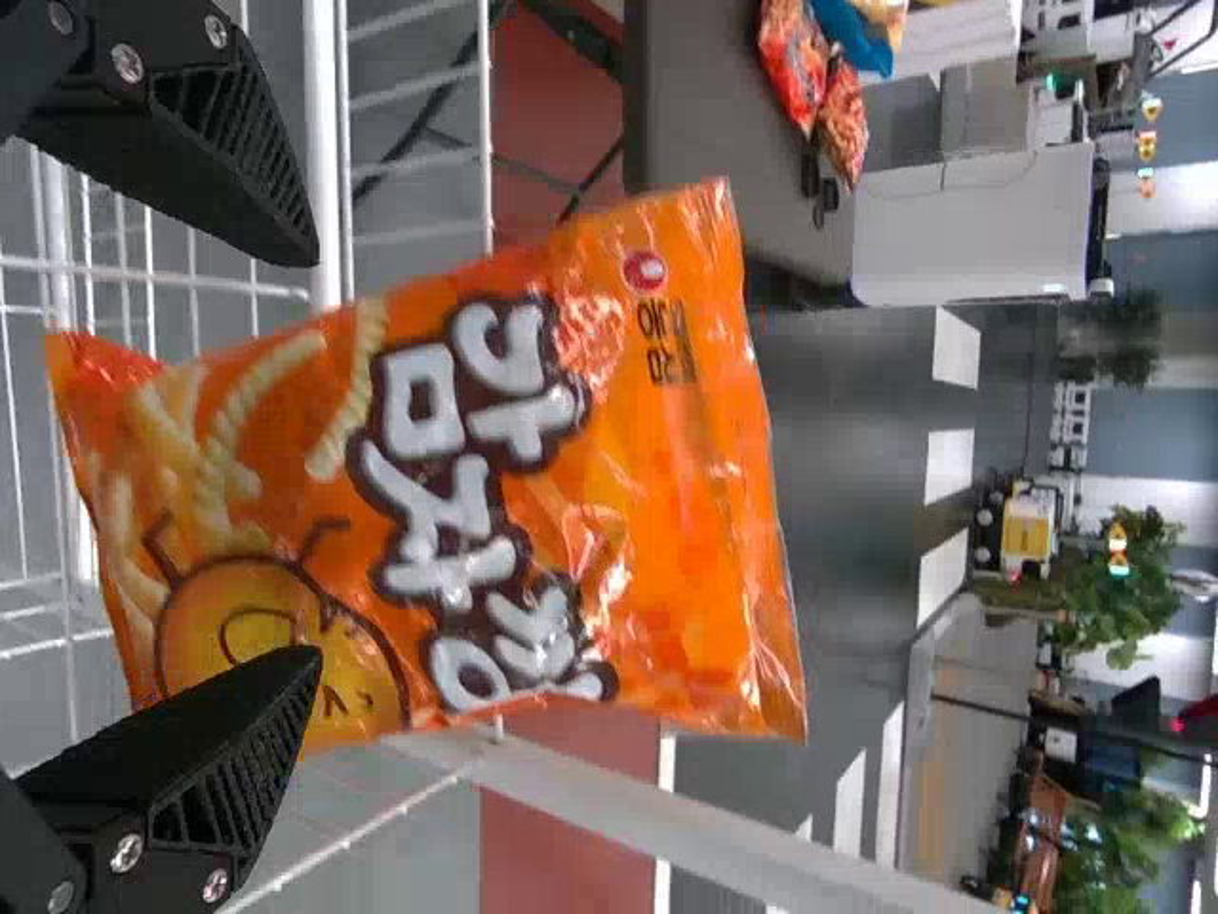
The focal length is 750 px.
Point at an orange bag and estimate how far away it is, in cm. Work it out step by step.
Pixel: (628, 516)
Opposite edges: (99, 566), (771, 459)
Span in the image = sqrt((771 - 99)**2 + (566 - 459)**2) = 680 px
Physical span ~ 20.8 cm
Distance = focal length * physical span / span in the image = 750 * 20.8 / 680 = 22.9 cm
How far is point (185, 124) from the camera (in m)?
0.113
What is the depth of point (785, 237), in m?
1.204
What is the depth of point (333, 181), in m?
0.322
